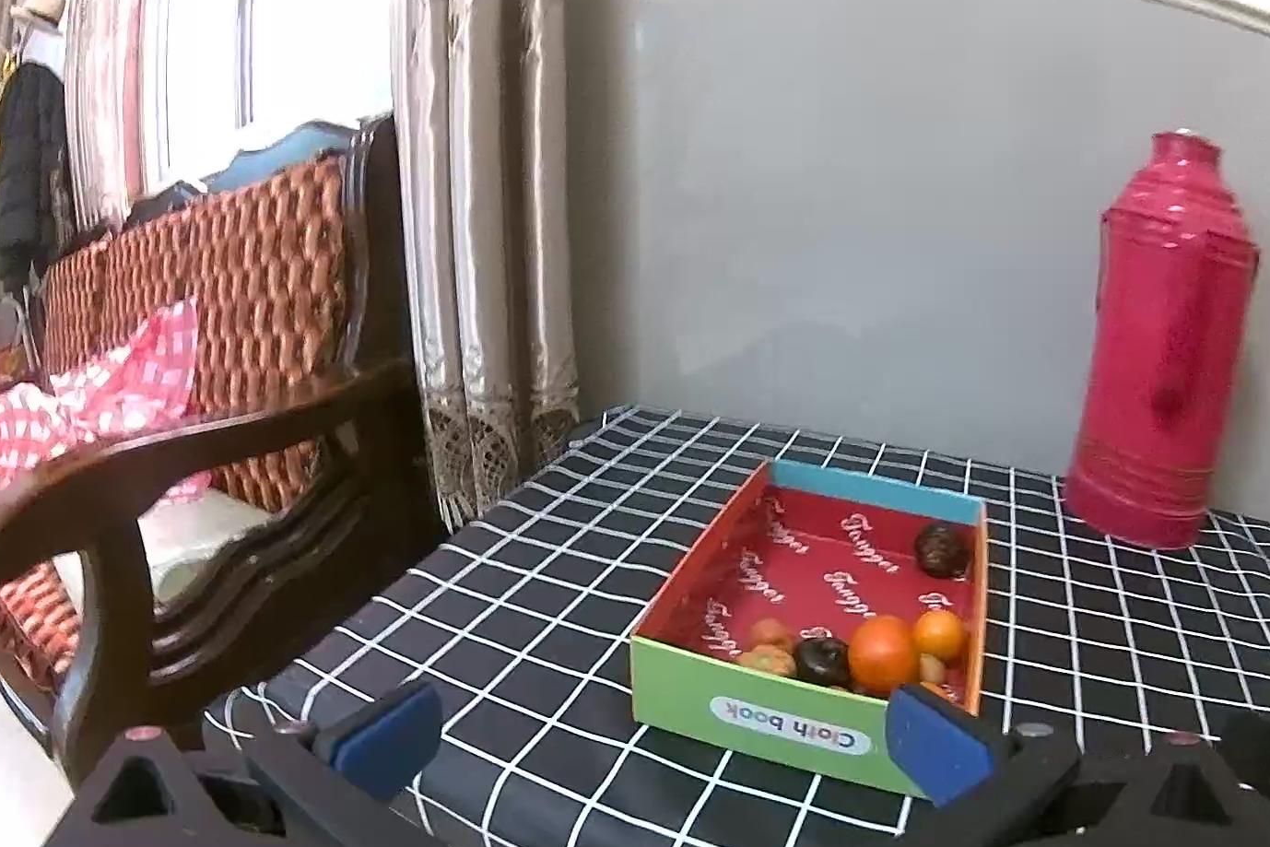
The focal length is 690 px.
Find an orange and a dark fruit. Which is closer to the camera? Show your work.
Orange: at (880, 651), depth ≈ 33.5 cm
Dark fruit: at (942, 551), depth ≈ 46.0 cm
Depths: 33.5 < 46.0
Answer: orange
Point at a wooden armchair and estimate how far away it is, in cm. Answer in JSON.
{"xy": [307, 417], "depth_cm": 66.4}
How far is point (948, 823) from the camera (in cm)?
6.9
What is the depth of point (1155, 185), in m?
0.409
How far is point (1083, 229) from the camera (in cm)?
54.6
